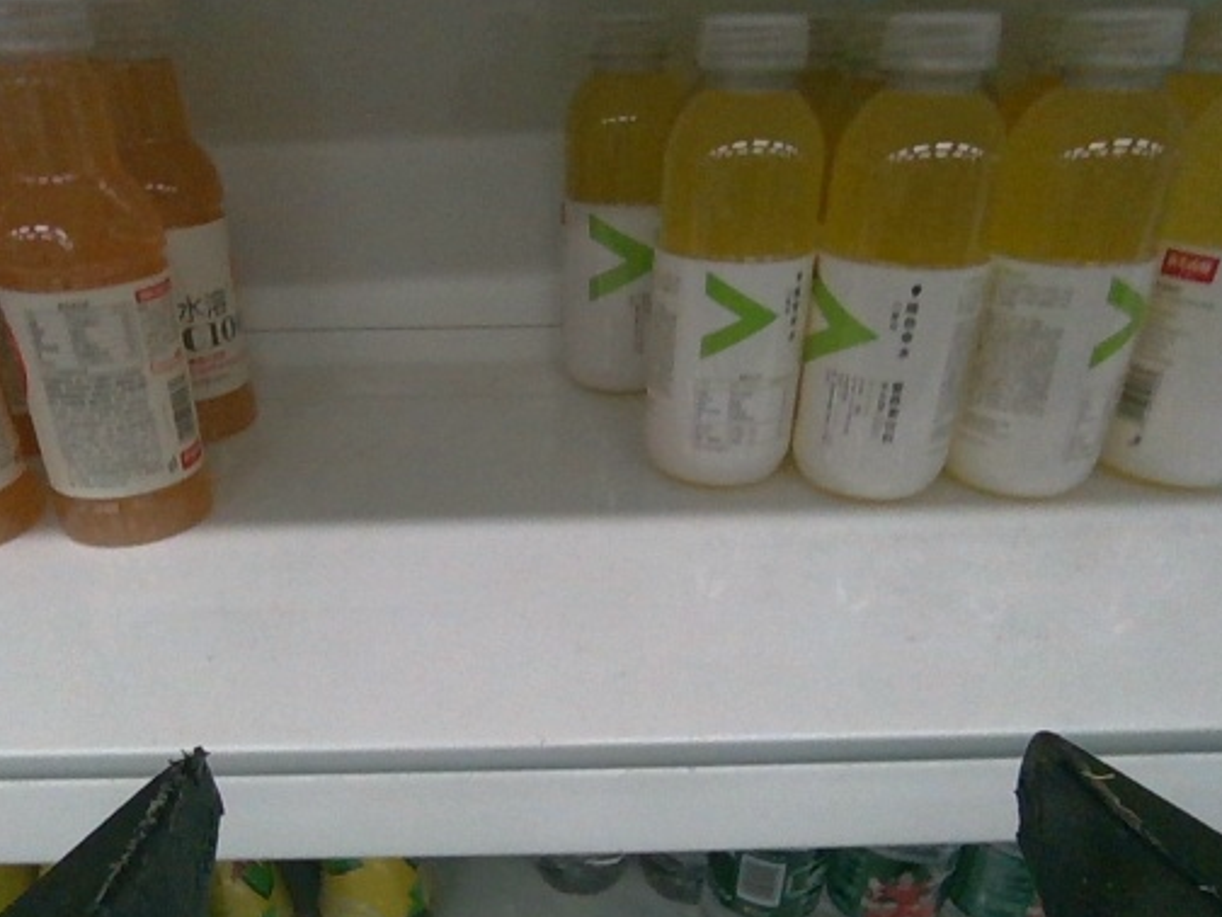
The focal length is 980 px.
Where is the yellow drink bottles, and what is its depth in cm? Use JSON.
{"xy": [891, 265], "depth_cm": 36.8}
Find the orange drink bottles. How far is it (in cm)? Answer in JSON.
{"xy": [40, 314], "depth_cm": 34.5}
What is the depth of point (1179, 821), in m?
0.084
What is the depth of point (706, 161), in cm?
37.0
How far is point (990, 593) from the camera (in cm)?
36.6
